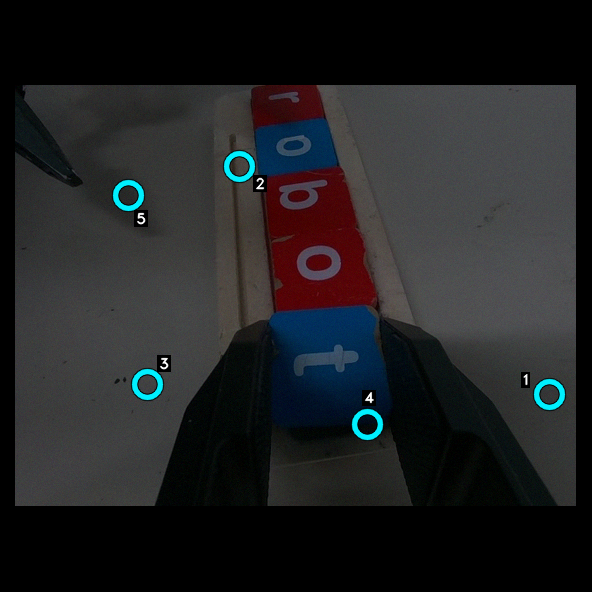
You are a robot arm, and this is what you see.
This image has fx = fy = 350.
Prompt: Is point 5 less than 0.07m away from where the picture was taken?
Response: nope

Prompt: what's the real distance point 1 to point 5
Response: 0.171m

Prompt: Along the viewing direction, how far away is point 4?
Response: 0.095m

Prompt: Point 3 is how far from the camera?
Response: 0.109m

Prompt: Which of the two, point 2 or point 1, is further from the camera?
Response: point 2

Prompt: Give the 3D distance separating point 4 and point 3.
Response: 0.069m

